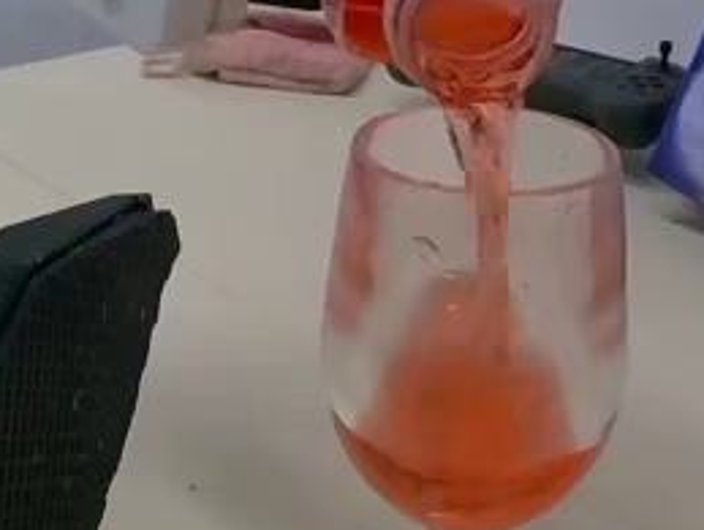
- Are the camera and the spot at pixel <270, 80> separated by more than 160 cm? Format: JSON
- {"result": false}
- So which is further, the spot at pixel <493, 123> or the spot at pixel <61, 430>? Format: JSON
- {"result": "spot at pixel <493, 123>"}
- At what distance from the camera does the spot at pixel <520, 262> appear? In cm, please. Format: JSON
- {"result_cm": 21.8}
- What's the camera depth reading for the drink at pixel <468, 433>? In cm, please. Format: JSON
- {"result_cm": 22.7}
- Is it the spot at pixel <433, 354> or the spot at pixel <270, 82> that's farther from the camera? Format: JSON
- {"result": "spot at pixel <270, 82>"}
